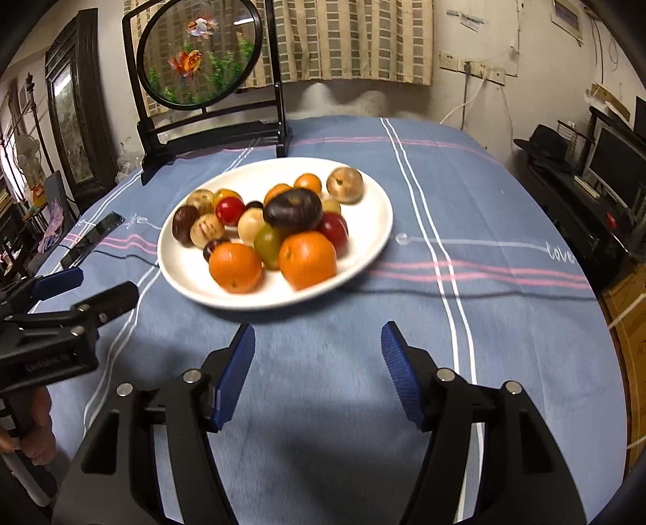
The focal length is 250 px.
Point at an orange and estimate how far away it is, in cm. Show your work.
Location: (306, 256)
Edge pixels: (279, 268), (334, 249)
Apparent span = √((334 − 279)² + (268 − 249)²) = 58 px
Physical span ≈ 4.4 cm
Distance = focal length × physical span ÷ apparent span = 250 × 4.4 ÷ 58 = 19.0 cm
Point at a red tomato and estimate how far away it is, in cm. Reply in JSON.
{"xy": [229, 210], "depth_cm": 23.4}
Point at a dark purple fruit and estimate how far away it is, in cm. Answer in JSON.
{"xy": [185, 215], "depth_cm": 23.3}
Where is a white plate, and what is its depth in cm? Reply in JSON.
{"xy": [185, 268], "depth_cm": 22.9}
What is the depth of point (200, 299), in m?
0.171
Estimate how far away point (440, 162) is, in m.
0.352
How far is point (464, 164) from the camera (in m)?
0.349
